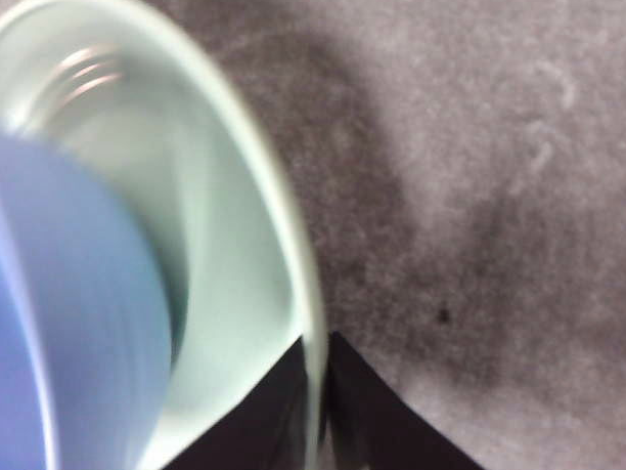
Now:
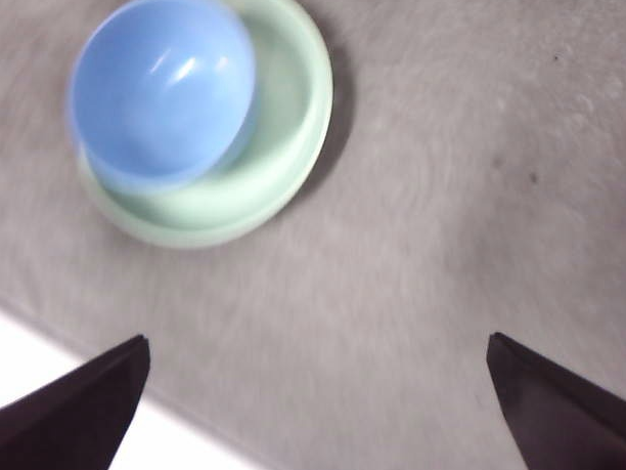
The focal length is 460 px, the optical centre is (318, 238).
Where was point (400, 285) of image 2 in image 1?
out of view
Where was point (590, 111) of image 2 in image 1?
[569, 109]
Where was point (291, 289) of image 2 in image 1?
out of view
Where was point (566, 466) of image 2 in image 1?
on the gripper
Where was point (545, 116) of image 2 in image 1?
[443, 150]
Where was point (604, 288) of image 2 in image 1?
out of view
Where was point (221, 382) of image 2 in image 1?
out of view
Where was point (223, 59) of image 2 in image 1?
out of view
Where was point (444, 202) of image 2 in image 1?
hidden
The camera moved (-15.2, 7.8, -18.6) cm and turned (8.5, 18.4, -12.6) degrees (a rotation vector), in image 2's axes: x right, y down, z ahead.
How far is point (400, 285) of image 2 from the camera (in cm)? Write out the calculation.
Same point in image 1: out of view, so can't triangulate
Depth ~ 31.0 cm
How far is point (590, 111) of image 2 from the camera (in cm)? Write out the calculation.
Same point in image 1: (569, 109)
Lens distortion: small
Without the rotation = (569, 109) rotated by (-8.5, -18.4, 12.6) degrees = (410, 225)
Shift in x = 410 - 590 = -180 px
Pixels from centre = 410 - 318 = 92 px
Depth = (focal length * move right - pixels from centre * move ahead) / shift = (460 * (-15.2) - 92 * (-18.6)) / (-180) = (-6992 - (-1711.2)) / (-180) = -5280.8 / (-180) = 29.3 cm
